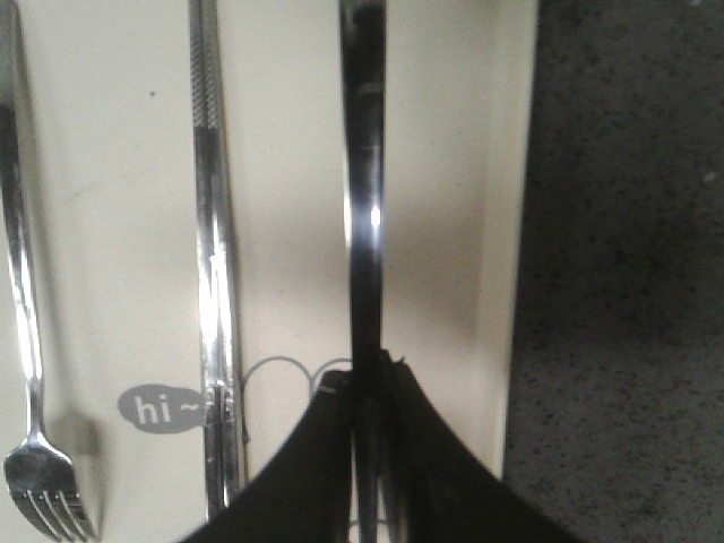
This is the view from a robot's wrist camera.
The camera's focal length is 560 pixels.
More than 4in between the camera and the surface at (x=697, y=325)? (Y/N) Y
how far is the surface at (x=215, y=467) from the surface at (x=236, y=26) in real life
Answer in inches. About 5.7in
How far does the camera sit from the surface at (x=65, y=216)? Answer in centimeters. About 18.1cm
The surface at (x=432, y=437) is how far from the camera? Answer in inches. About 3.4in
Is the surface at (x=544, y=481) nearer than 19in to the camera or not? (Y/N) Y
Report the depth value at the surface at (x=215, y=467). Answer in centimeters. About 19.3cm
